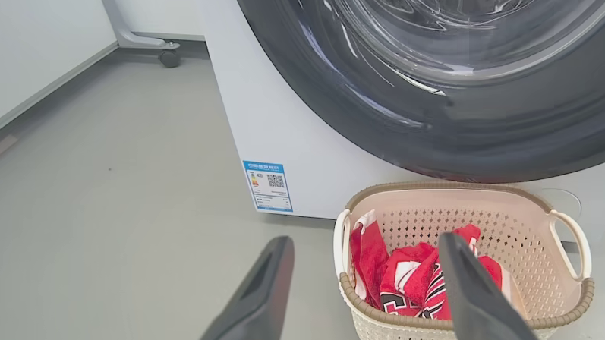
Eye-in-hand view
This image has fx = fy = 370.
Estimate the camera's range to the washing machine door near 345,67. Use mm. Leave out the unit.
471
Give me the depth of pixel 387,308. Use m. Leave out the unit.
0.44
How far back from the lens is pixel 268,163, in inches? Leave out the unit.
24
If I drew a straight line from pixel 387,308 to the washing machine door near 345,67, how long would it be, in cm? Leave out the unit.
30
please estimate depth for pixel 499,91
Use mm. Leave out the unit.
401
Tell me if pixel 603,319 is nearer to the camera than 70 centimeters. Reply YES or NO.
YES
